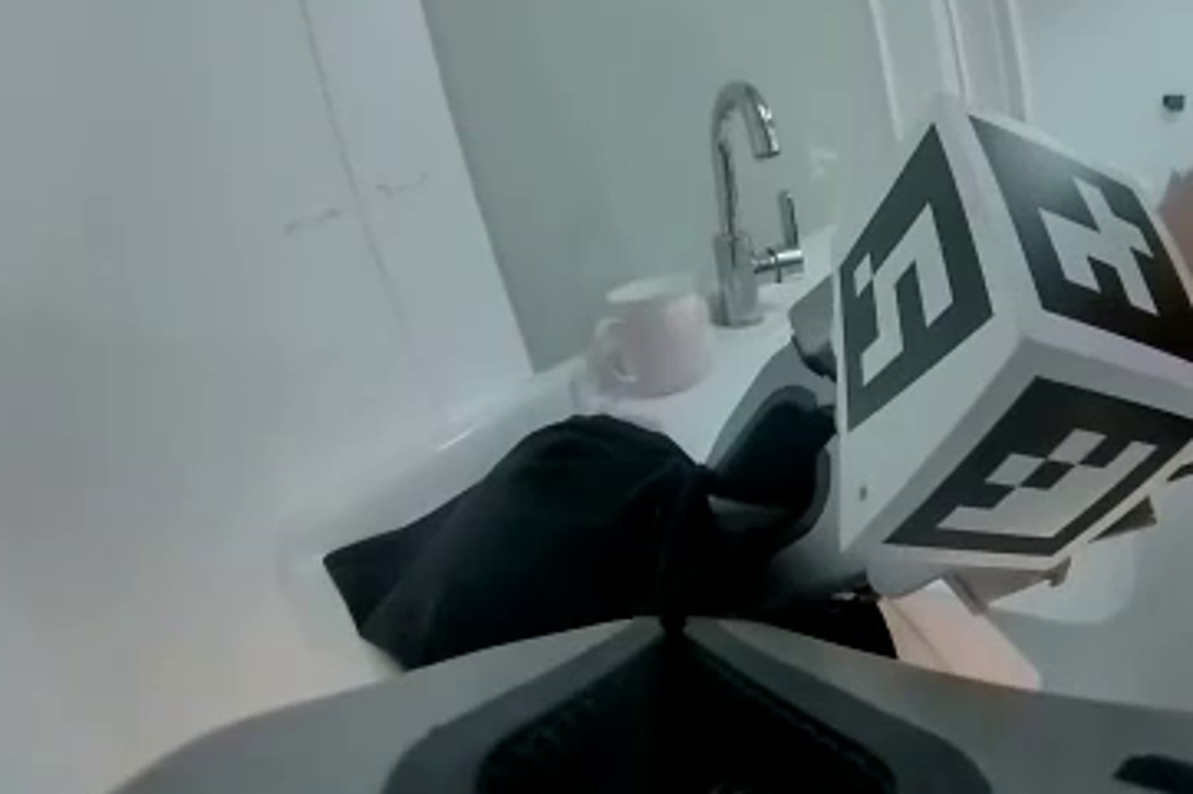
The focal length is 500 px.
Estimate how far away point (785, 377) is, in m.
0.199
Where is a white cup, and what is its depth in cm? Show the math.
Position in the image: (647, 344)
Edges: (594, 336), (706, 336)
Size in pixels = 706 - 594 = 112 px
Real size: about 10.2 cm
Distance = focal length * real size / size in pixels = 500 * 10.2 / 112 = 45.5 cm
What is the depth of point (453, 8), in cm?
46.7
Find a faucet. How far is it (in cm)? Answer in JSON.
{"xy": [743, 261], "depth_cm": 55.7}
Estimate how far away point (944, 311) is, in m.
0.080
